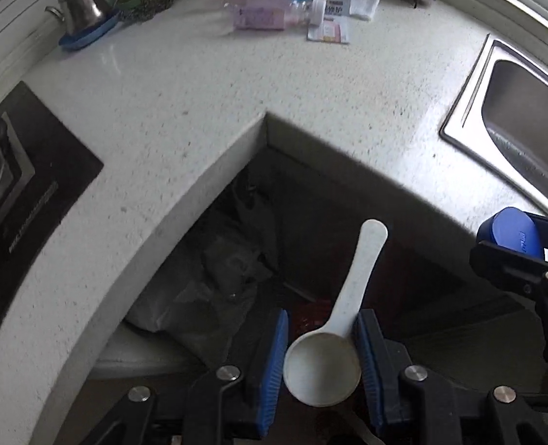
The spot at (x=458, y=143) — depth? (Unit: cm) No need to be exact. 26
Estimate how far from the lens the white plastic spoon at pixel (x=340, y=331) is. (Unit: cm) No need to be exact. 11
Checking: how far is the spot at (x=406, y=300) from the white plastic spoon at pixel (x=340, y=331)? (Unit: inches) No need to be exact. 19
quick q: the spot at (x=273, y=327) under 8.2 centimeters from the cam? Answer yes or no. no
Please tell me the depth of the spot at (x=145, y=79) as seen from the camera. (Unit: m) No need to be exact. 0.32
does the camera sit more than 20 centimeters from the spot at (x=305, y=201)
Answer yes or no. yes
